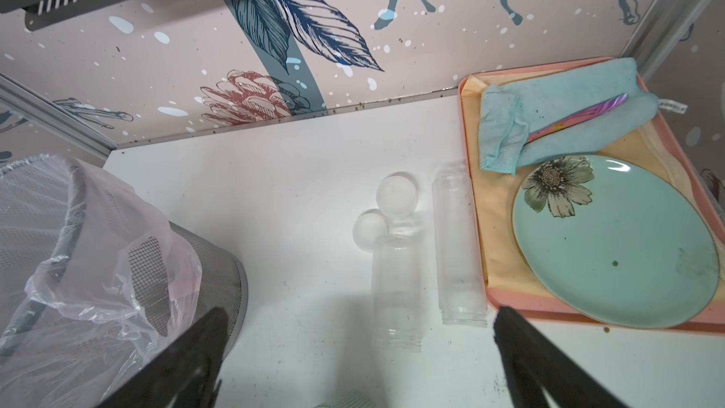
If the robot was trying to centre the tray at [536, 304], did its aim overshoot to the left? Yes
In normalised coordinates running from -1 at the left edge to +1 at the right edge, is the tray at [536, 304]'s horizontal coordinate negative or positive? Positive
